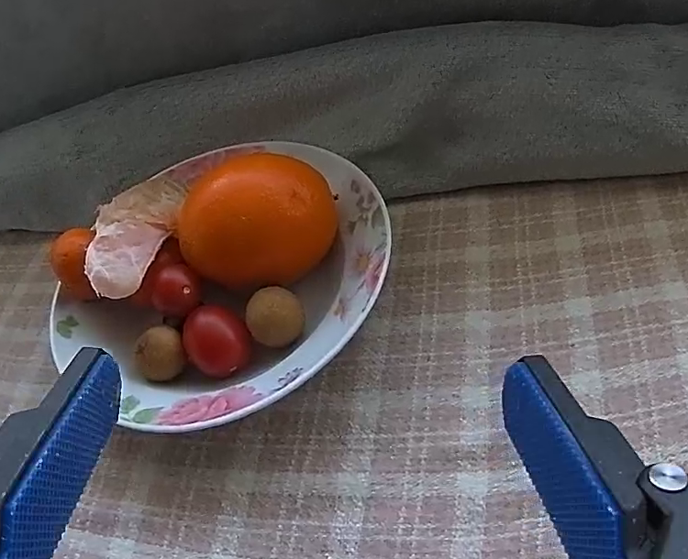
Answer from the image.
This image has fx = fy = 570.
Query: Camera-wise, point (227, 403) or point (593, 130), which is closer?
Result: The closer one is point (227, 403).
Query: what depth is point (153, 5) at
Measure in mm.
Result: Its depth is about 285 millimeters.
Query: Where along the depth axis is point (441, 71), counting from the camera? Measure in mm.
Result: Roughly 272 millimeters from the viewpoint.
